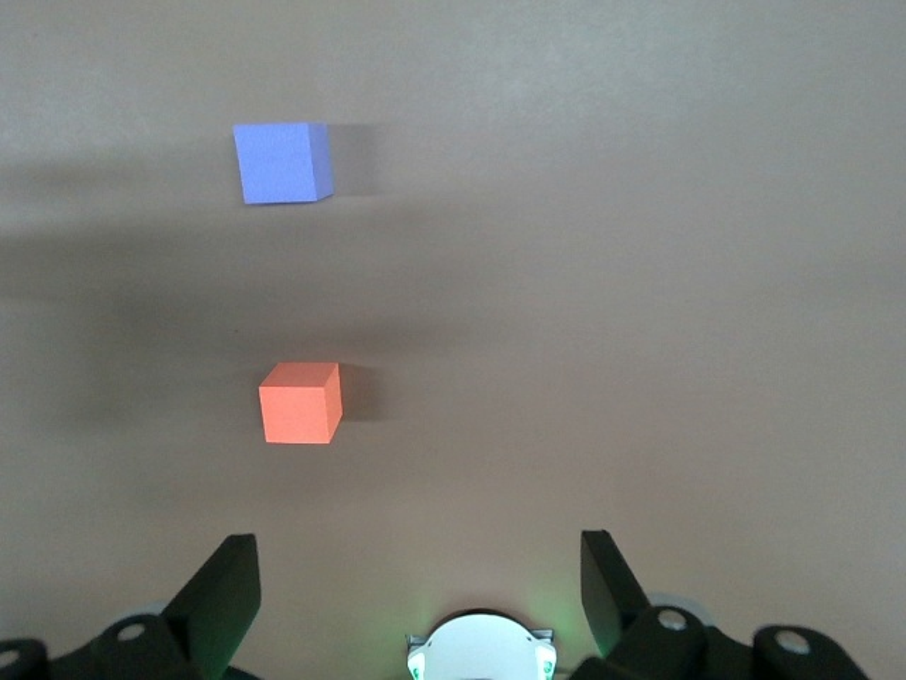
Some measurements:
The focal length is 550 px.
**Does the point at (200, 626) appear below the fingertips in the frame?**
Yes.

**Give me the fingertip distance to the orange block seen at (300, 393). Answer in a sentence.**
From the fingertips, the distance to the orange block seen at (300, 393) comes to 14.6in.

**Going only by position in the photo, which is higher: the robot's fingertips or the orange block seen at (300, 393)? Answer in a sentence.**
The orange block seen at (300, 393) is higher in the photo.

